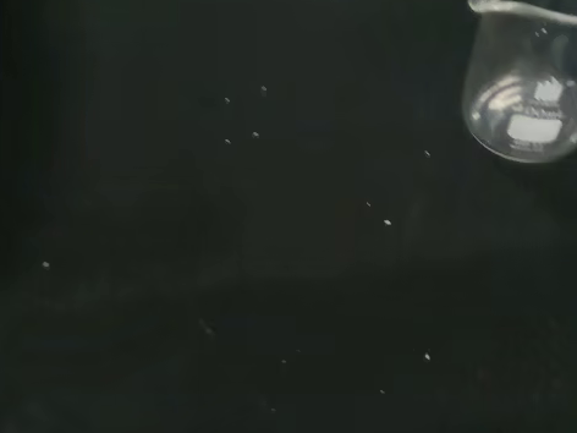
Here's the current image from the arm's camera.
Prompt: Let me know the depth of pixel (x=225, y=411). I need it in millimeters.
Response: About 242 mm from the camera.

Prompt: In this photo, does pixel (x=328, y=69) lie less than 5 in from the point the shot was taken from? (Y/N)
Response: N.

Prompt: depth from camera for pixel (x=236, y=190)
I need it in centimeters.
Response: It's about 28.3 cm away.

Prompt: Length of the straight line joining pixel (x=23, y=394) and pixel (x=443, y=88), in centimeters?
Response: Around 19.4 cm, point to point.

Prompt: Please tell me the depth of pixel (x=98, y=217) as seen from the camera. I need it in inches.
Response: Estimated at 11.0 in.

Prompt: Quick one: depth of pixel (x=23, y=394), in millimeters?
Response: It's roughly 248 mm from the lens.

